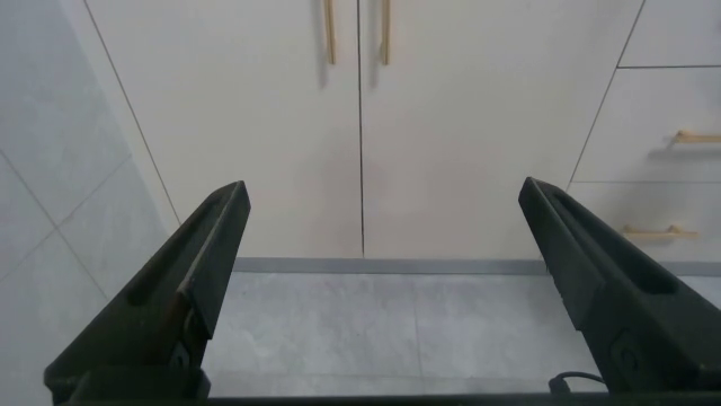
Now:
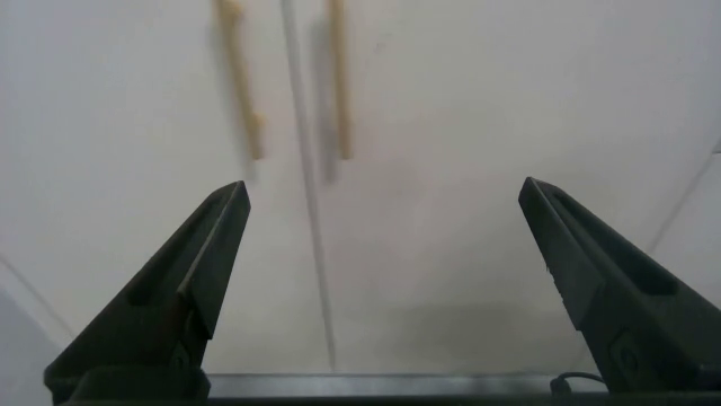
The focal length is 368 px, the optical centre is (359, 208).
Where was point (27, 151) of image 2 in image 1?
[194, 62]
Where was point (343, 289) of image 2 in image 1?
[379, 174]
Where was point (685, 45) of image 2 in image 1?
out of view
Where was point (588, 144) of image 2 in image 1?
[538, 60]
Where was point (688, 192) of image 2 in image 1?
[606, 97]
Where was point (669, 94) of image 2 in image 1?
[583, 26]
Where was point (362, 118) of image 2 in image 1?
[400, 41]
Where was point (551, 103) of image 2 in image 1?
[513, 31]
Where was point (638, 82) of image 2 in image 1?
[563, 18]
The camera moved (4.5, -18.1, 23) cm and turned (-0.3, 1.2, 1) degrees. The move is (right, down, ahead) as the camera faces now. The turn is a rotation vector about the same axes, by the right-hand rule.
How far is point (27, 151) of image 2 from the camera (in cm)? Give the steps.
Same point in image 1: (194, 62)
Lens distortion: small
With the camera's turn undone = (194, 62) rotated by (0.3, -1.2, -1) degrees = (182, 61)
Parallax in x = 182 − 27 = 155 px
Pixels from centre = 182 − 359 = -177 px
Depth = (focal length × move right − pixels from centre × move ahead) / parallax = (368 × 4.5 − (-177) × 23) / 155 = (1656 − (-4071)) / 155 = 5727 / 155 = 36.9 cm
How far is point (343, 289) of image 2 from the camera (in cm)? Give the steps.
Same point in image 1: (379, 174)
Lens distortion: small
With the camera's turn undone = (379, 174) rotated by (0.3, -1.2, -1) degrees = (371, 172)
Parallax in y = 172 − 289 = -117 px
Pixels from centre = 172 − 208 = -36 px
Depth = (focal length × move down − pixels from centre × move ahead) / parallax = (368 × (-18.1) − (-36) × 23) / (-117) = (-6660.8 − (-828)) / (-117) = -5832.8 / (-117) = 49.9 cm
